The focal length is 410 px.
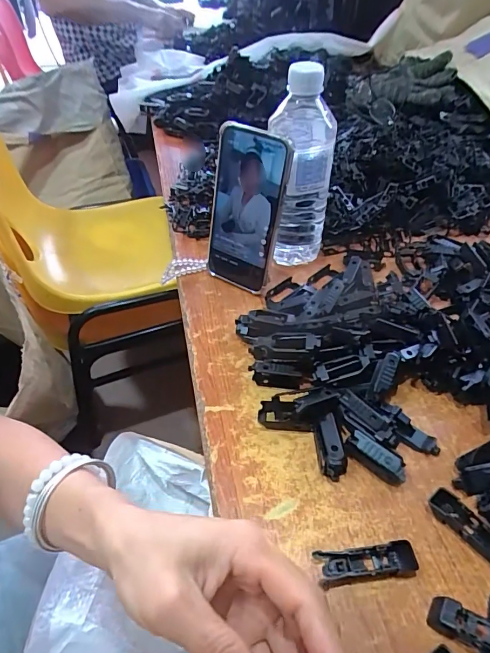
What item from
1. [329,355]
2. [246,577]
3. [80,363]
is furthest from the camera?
[80,363]

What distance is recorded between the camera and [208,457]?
0.347 meters

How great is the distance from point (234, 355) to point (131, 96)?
2.451 feet

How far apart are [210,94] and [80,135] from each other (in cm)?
46.3

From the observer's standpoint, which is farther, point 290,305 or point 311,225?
point 311,225

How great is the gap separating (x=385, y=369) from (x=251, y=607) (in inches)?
8.67

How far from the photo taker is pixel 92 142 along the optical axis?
41.30 inches

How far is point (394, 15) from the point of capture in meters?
0.916

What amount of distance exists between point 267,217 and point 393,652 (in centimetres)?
36.7

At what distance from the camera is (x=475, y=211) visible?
1.755ft

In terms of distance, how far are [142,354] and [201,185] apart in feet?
1.275

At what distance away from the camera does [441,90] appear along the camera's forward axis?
0.661 metres

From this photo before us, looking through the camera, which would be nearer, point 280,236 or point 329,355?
point 329,355

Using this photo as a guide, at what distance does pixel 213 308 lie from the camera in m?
0.465

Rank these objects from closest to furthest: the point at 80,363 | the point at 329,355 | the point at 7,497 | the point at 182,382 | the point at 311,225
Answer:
the point at 7,497, the point at 329,355, the point at 311,225, the point at 80,363, the point at 182,382

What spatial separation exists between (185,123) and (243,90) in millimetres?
117

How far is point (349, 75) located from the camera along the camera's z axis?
809 millimetres

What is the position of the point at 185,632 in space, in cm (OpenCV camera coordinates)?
(-2.5, 12.8, 17.2)

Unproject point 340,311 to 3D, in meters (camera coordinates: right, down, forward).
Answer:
(0.101, -0.016, 0.432)

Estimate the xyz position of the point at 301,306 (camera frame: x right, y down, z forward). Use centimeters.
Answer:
(6.0, -2.1, 43.6)

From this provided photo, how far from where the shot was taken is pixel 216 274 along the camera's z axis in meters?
0.495

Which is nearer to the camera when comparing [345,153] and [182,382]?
[345,153]

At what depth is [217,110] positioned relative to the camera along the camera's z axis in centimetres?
71.7
